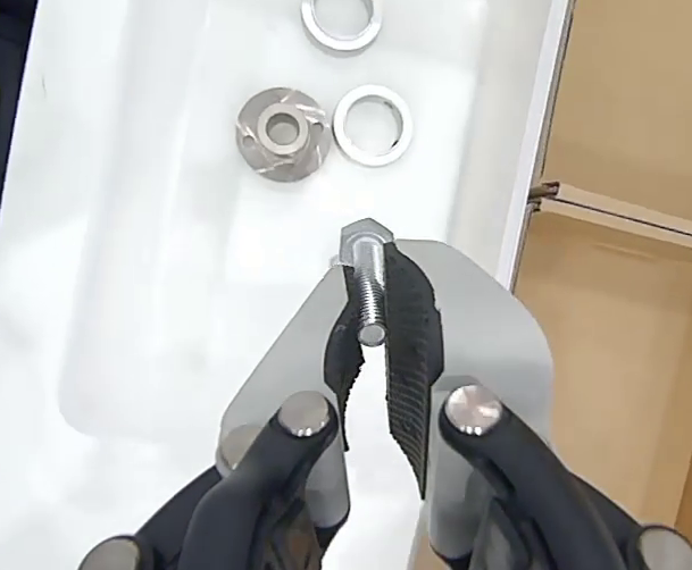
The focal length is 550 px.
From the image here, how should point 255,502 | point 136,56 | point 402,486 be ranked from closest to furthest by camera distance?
point 255,502 → point 136,56 → point 402,486

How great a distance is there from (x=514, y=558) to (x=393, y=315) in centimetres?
6.1

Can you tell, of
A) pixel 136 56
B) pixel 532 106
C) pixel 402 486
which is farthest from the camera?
pixel 402 486

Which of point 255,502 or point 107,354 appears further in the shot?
point 107,354

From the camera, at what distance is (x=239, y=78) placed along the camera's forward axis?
34.2 cm

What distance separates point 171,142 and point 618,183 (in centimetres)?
29.4

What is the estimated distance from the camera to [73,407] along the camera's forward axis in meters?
0.354

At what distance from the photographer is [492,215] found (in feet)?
1.021

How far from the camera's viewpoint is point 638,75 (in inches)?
14.11

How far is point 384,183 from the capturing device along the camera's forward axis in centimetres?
35.3

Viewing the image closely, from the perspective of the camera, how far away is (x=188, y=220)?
34.8cm

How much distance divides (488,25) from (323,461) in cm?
33.9

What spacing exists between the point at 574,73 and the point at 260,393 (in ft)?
1.139

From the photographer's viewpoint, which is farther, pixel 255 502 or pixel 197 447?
pixel 197 447

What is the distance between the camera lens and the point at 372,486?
37.3 cm

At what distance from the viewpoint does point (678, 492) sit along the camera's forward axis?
1.276 ft

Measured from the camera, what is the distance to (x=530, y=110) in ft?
0.899

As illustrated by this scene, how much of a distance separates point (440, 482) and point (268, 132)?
11.04 inches

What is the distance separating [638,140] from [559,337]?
152 millimetres

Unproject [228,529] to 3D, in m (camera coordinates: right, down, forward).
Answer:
(-0.015, 0.032, 0.074)

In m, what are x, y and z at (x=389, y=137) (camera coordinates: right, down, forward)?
(0.025, -0.094, 0.350)

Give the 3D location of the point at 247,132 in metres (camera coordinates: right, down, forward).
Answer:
(-0.059, -0.090, 0.332)
